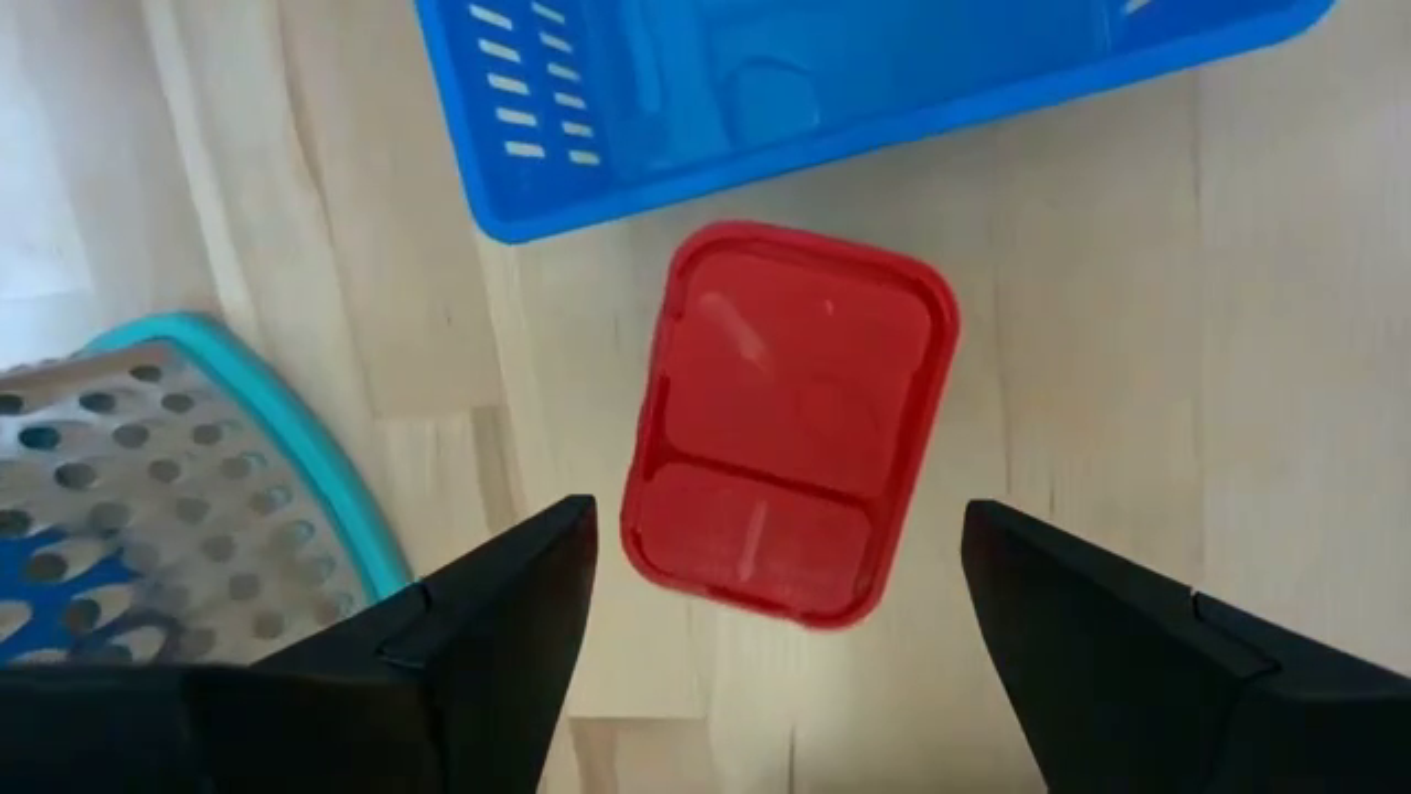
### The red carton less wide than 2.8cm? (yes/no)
no

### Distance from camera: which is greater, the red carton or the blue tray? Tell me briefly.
the blue tray

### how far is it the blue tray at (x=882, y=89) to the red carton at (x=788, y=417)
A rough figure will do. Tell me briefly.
I get 11cm.

